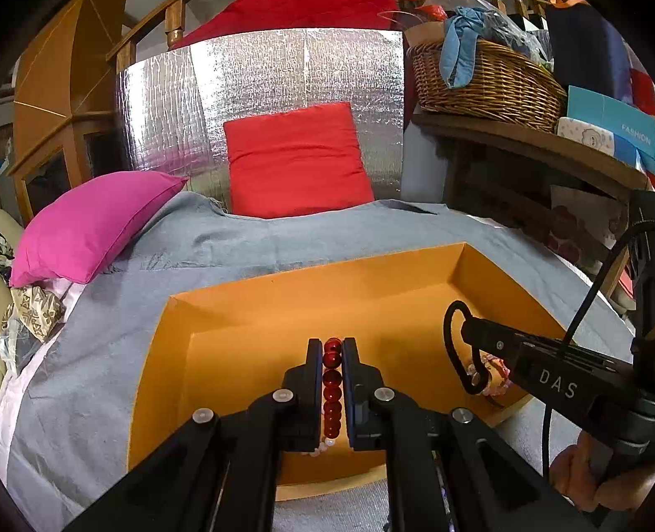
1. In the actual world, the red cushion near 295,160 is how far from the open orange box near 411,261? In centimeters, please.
It comes to 51.6 cm.
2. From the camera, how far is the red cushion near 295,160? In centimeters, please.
66.9 cm from the camera.
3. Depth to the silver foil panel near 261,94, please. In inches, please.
It's roughly 26.2 in from the lens.
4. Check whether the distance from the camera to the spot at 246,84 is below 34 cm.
No.
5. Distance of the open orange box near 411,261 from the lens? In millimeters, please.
285 mm from the camera.
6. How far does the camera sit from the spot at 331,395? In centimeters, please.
10.4 cm or so.
